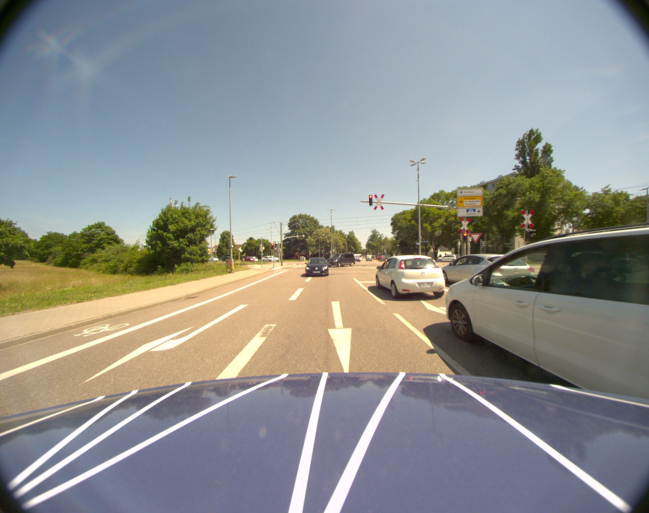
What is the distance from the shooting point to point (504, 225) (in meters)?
45.2

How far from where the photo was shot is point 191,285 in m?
13.2

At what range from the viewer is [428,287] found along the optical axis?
7304mm

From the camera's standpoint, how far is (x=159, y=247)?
32.6 meters

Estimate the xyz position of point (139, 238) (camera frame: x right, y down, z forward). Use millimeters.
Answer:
(-41012, -4477, 50275)

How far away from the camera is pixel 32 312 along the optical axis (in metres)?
6.88

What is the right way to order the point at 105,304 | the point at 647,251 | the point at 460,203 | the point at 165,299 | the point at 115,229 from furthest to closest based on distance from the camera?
the point at 115,229
the point at 460,203
the point at 165,299
the point at 105,304
the point at 647,251

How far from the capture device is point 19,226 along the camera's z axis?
64.3ft

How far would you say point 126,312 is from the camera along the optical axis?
24.0 ft

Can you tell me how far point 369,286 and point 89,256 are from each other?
76.1m

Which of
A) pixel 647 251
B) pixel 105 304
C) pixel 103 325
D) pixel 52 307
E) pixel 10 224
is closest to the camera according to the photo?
pixel 647 251

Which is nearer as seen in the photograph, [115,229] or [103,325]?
[103,325]

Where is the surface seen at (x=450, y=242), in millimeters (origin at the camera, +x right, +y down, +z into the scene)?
(27669, -3686, 50523)

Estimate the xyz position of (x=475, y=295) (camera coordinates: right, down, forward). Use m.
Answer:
(2.11, 0.51, 3.22)

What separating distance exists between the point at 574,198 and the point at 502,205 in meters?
9.02

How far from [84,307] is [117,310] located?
1528 mm

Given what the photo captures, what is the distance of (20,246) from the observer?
63.2ft

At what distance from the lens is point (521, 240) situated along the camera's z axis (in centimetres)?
6078

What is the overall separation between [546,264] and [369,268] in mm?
24570

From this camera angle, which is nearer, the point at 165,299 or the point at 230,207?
the point at 165,299

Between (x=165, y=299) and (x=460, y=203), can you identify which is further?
(x=460, y=203)

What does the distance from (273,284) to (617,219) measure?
55.2m

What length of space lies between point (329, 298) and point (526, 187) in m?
53.2
